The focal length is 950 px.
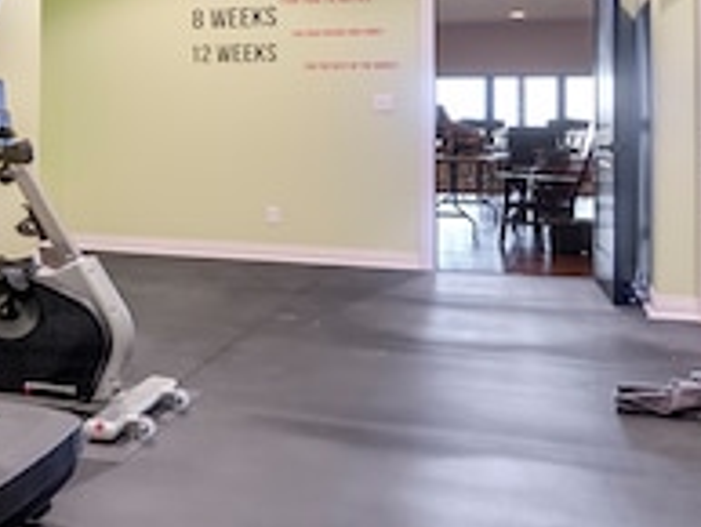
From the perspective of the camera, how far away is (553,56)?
1575cm

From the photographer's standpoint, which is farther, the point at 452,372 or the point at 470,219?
the point at 470,219

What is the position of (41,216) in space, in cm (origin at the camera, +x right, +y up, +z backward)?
(-111, 16, -330)

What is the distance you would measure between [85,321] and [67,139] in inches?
174

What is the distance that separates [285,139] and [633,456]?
13.9ft

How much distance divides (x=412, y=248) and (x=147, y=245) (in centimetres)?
197

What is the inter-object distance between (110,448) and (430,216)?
4374 millimetres

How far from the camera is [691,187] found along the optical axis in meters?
5.66

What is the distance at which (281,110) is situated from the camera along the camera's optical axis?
716 centimetres

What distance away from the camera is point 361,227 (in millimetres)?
7191

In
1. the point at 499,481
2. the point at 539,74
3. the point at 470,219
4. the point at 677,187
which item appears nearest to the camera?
the point at 499,481

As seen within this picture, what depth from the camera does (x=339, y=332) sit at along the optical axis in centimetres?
500

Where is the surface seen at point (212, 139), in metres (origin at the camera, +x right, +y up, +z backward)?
(-1.07, 0.94, -7.25)

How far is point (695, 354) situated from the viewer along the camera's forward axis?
196 inches

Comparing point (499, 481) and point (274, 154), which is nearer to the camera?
point (499, 481)

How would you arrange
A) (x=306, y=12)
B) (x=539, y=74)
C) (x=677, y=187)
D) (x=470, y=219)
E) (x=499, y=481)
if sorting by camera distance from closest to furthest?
(x=499, y=481) < (x=677, y=187) < (x=306, y=12) < (x=470, y=219) < (x=539, y=74)

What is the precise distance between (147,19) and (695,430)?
4.96 m

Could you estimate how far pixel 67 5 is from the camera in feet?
23.8

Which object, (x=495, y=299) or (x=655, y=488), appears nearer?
(x=655, y=488)

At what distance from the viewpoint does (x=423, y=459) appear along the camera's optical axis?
10.6ft

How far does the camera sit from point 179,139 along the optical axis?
7280 millimetres

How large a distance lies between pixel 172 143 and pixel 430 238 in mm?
2005

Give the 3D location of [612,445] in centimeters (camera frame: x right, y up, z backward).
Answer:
(77, -55, -353)
